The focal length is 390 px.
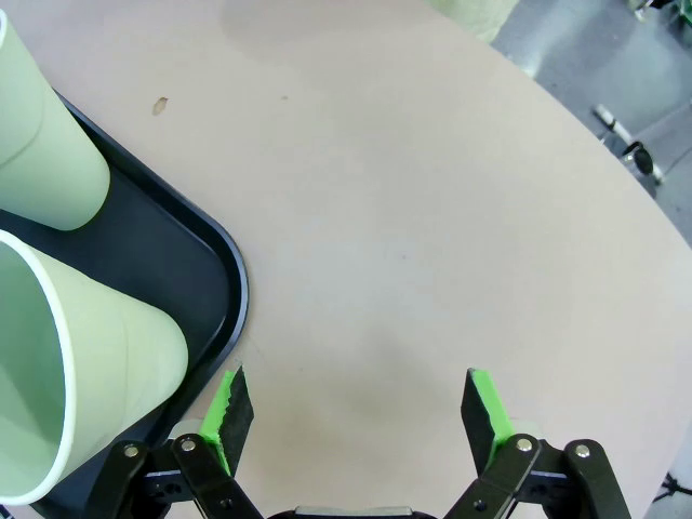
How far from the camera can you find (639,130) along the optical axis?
143.9 cm

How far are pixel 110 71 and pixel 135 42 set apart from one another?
0.035m

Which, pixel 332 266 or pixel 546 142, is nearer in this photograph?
pixel 332 266

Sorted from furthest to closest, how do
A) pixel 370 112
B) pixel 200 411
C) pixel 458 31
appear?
pixel 458 31, pixel 370 112, pixel 200 411

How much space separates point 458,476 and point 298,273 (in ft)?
0.597

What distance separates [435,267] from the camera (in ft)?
0.870

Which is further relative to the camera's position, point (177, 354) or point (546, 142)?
point (546, 142)

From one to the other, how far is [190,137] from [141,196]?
0.055 m

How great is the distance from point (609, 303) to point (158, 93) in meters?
0.406

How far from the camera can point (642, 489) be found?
264 mm

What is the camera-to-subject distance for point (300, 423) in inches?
9.35

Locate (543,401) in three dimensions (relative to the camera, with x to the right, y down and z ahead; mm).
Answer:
(148, 98, 262)

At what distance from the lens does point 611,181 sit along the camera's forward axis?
303 millimetres

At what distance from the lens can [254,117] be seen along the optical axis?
0.265 meters

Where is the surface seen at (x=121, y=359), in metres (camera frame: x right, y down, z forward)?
(-0.080, 0.031, 0.120)

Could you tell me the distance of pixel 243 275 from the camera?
0.237m

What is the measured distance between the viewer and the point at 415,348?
0.255 meters
